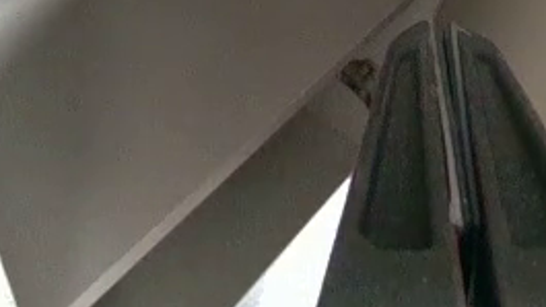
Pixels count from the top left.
what depth is the point at (143, 130) at
In mm, please.
Answer:
354 mm from the camera.
From where this photo was taken, how far away is the point at (244, 42)? In mm, please.
Answer:
Its depth is about 400 mm.
What's farther from the viewpoint: the point at (64, 215) or the point at (174, 64)?
Answer:
It's the point at (174, 64).
Between the point at (106, 25) and the point at (159, 209), which is nearer the lens?
Answer:
Closer: the point at (159, 209)
Let me know the depth of the point at (114, 248). In mm, please.
Answer:
Somewhere near 314 mm.
How far is the point at (159, 209) away from the point at (174, 64)? In mm, please.
Answer:
Around 88 mm, point to point.
